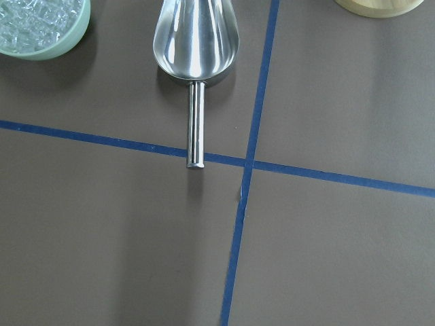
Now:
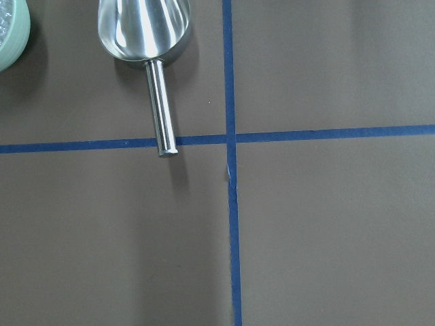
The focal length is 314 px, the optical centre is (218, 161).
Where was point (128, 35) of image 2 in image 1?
[176, 53]
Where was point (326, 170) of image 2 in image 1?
[328, 209]
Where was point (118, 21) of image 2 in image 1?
[172, 38]
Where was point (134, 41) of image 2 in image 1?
[181, 59]
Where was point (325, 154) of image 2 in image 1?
[329, 195]
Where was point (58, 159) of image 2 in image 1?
[84, 149]
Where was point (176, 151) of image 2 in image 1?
[203, 165]
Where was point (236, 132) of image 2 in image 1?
[255, 159]
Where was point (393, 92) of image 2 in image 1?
[398, 153]
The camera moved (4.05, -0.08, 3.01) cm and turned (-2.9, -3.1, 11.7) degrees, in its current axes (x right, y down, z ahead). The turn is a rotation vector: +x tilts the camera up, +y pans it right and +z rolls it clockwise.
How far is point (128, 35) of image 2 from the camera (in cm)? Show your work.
Match in image 1: (176, 53)
Lens distortion: small
With the camera's turn undone = (176, 53) rotated by (2.9, 3.1, -11.7) degrees = (170, 45)
Shift in x = 170 − 128 = 42 px
Pixels from centre = 170 − 218 = -48 px
Depth = (focal length × move right − pixels from centre × move ahead) / shift = (314 × 4.05 − (-48) × 3.01) / 42 = (1271.7 − (-144.48)) / 42 = 1416.18 / 42 = 33.7 cm
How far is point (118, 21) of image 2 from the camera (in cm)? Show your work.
Match in image 1: (172, 38)
Lens distortion: small
With the camera's turn undone = (172, 38) rotated by (2.9, 3.1, -11.7) degrees = (163, 31)
Shift in x = 163 − 118 = 45 px
Pixels from centre = 163 − 218 = -55 px
Depth = (focal length × move right − pixels from centre × move ahead) / shift = (314 × 4.05 − (-55) × 3.01) / 45 = (1271.7 − (-165.55)) / 45 = 1437.25 / 45 = 31.9 cm
